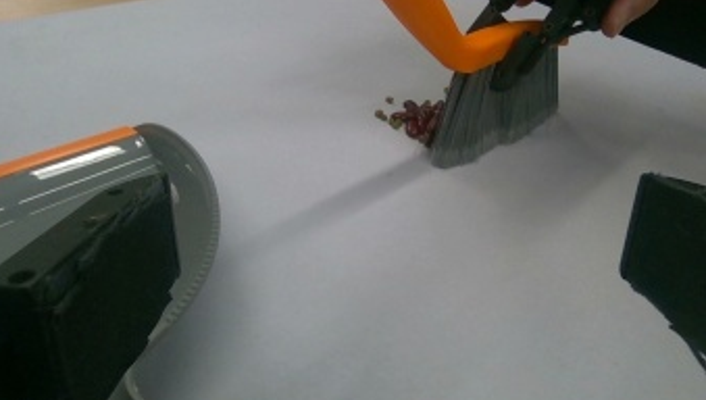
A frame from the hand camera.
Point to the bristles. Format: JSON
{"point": [494, 115]}
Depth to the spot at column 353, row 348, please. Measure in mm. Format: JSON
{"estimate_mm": 181}
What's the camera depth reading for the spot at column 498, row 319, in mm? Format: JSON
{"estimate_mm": 203}
